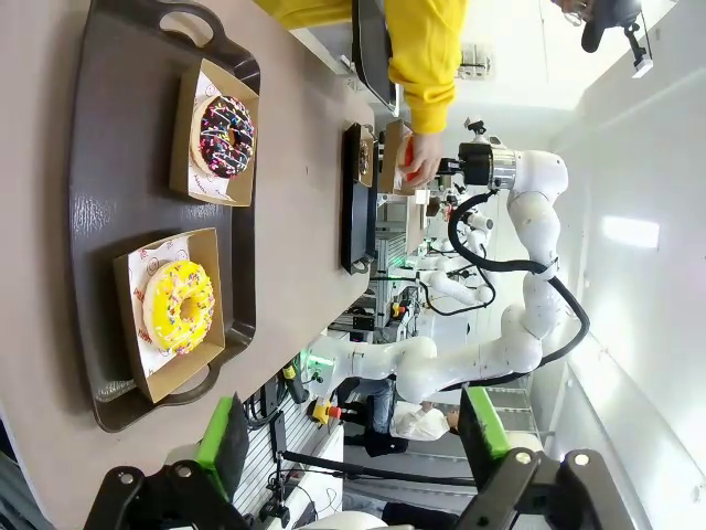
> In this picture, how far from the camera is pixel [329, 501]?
About 131.3 centimetres
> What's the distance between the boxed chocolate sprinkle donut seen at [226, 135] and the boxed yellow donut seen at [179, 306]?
About 18.6 centimetres
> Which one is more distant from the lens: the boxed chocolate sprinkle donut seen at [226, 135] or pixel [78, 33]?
The boxed chocolate sprinkle donut seen at [226, 135]
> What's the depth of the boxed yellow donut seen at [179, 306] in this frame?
About 35.7 centimetres
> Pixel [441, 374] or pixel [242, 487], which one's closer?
Pixel [242, 487]
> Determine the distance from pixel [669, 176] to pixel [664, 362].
About 131.4 centimetres
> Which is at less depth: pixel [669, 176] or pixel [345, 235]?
Pixel [345, 235]
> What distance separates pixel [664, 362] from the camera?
About 211.5 centimetres
